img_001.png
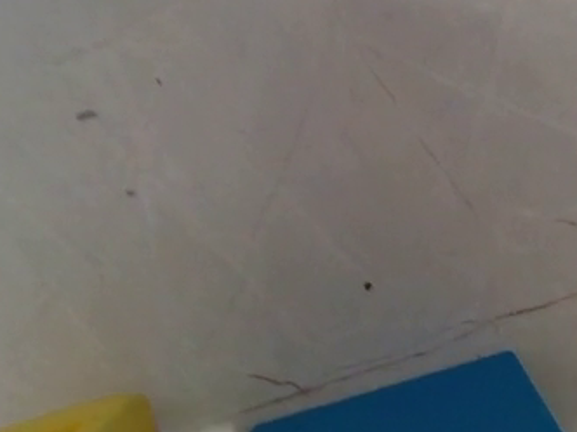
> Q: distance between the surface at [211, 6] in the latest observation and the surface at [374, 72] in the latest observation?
That's roughly 2.2cm.
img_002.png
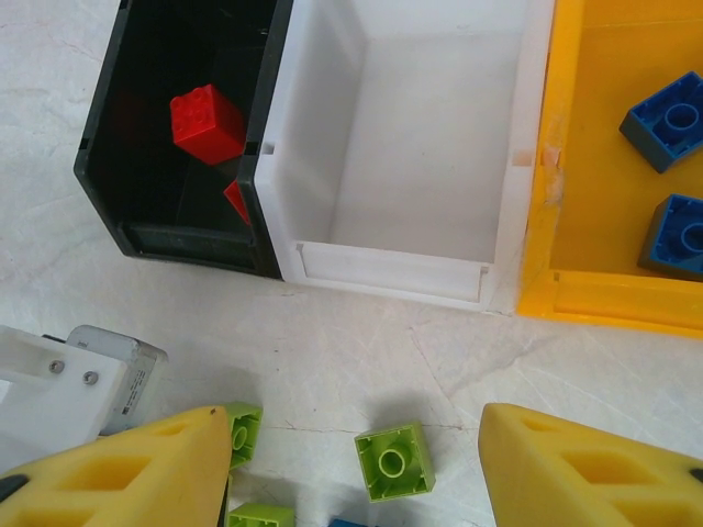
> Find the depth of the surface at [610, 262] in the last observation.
21.3cm.
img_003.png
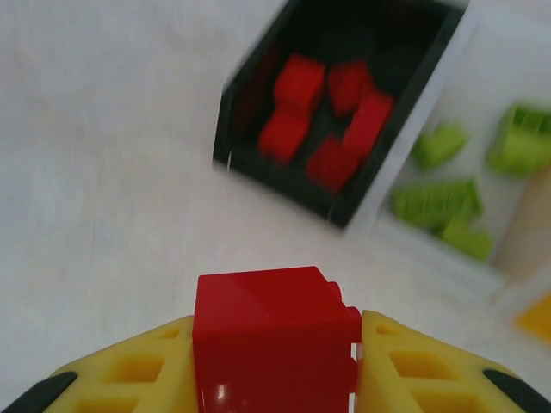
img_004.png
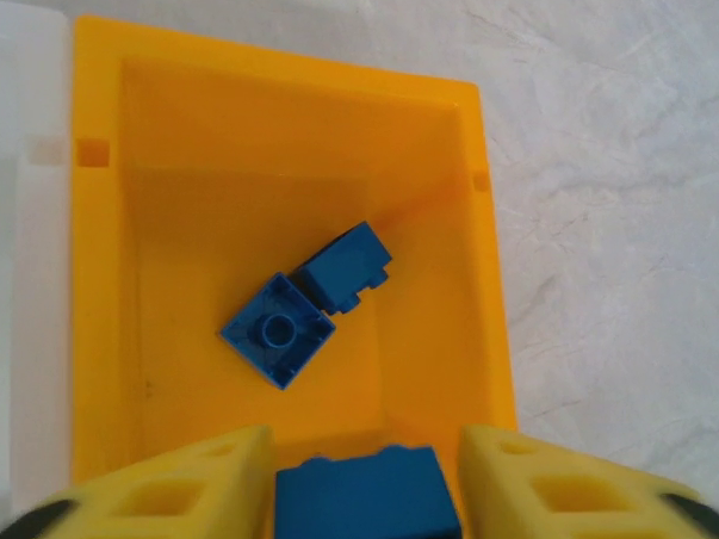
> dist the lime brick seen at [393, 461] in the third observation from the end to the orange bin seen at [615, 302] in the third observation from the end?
Best guess: 12.9cm.
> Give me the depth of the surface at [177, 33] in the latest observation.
It's roughly 11.8cm from the lens.
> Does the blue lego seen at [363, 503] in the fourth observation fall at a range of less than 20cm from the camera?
yes
